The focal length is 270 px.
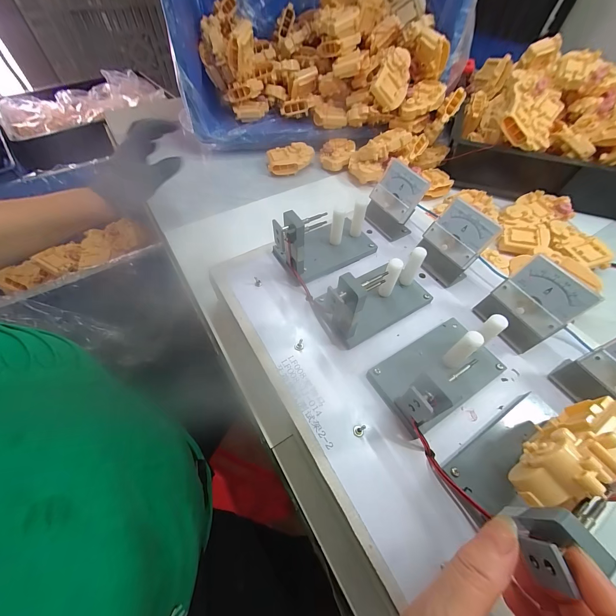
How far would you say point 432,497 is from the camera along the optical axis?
21.4 centimetres

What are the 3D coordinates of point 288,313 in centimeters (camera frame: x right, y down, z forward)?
(-2.2, 0.6, 31.3)

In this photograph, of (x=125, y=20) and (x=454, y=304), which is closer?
(x=454, y=304)

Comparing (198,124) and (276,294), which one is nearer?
(276,294)

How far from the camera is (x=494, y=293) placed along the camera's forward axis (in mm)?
290

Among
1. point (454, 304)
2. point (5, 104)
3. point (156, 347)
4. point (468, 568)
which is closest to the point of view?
point (468, 568)

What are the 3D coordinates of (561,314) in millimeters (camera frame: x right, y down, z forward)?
(237, 6, 257)

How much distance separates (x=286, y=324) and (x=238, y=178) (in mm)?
431

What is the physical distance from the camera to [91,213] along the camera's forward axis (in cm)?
35.7

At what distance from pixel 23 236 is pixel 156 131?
0.23 meters

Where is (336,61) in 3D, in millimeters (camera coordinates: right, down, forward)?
(58, -501, 558)

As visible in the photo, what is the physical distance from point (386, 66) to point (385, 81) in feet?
0.07

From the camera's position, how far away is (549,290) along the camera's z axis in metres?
0.26

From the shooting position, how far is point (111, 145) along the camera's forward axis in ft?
2.34

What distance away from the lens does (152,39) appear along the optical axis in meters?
1.78

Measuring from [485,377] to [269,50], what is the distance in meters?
0.77

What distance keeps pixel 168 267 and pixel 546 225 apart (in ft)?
2.26

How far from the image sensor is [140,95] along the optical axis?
3.254 feet

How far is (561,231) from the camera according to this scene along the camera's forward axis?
45.1cm

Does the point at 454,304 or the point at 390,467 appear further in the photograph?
the point at 454,304

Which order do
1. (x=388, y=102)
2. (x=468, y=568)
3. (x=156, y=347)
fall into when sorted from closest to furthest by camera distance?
(x=468, y=568) < (x=388, y=102) < (x=156, y=347)

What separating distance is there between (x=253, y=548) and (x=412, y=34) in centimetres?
97.2

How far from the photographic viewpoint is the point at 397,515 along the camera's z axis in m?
0.21
